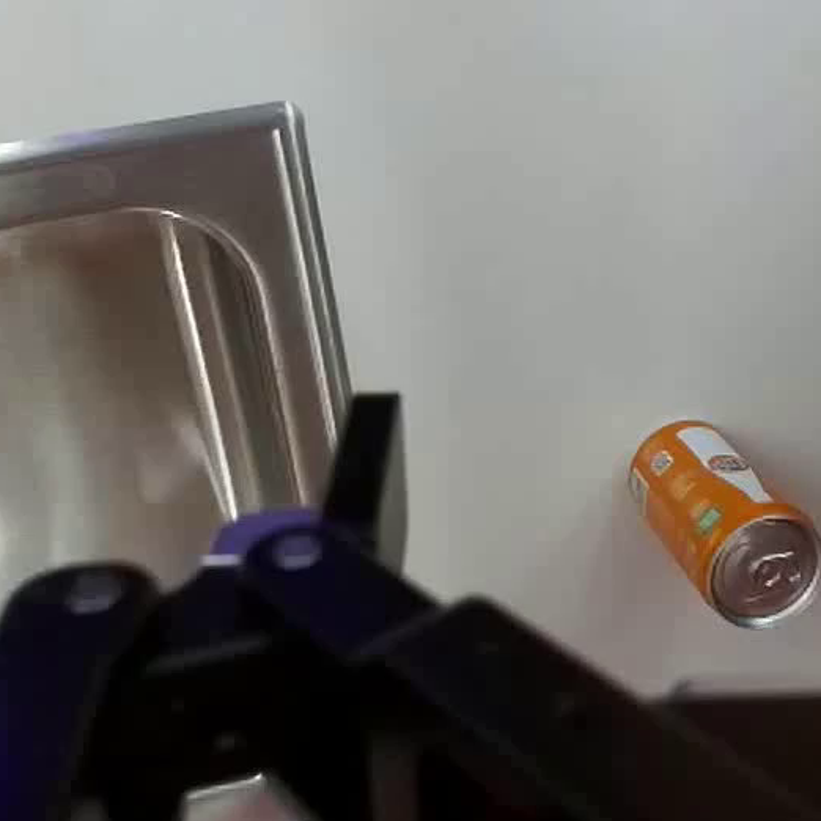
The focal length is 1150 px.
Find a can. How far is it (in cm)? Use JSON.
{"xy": [741, 540], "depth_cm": 48.3}
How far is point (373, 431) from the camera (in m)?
0.144
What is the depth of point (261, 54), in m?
0.481
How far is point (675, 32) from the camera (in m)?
0.516
